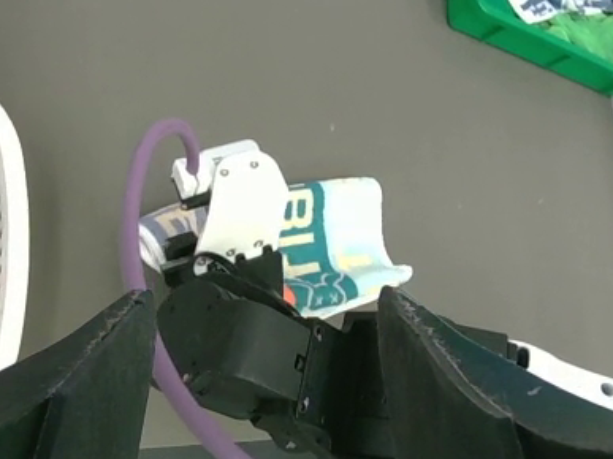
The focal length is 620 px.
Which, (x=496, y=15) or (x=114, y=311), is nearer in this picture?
(x=114, y=311)

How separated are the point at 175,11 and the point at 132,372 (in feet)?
1.682

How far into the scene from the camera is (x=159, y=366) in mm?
270

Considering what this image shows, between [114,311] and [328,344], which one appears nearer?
[114,311]

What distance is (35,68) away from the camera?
0.484 metres

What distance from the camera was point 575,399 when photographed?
0.279 ft

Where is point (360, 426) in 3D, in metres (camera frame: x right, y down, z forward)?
(0.025, 0.093, 0.293)

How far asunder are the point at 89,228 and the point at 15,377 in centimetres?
41.6

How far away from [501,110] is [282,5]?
0.326 metres

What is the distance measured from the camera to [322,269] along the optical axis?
1.901ft

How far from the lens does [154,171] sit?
52.3 cm

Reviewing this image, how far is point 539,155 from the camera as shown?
827 millimetres

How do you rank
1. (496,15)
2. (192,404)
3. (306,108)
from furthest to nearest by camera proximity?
(496,15), (306,108), (192,404)

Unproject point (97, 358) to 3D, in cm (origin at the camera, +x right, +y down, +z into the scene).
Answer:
(-3.3, 2.1, 9.7)

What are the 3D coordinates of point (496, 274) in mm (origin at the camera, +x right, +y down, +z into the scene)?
(218, 52, 731)

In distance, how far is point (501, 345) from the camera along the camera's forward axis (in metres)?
0.288

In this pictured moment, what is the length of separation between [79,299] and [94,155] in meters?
0.119

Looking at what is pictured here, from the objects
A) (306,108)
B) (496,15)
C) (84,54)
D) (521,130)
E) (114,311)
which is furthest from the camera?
(521,130)

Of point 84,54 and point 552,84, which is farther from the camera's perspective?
point 552,84

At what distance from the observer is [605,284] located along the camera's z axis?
0.844 metres

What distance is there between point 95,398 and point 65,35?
482 mm

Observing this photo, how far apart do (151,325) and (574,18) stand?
3.063 feet

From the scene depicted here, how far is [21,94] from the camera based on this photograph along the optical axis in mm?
474
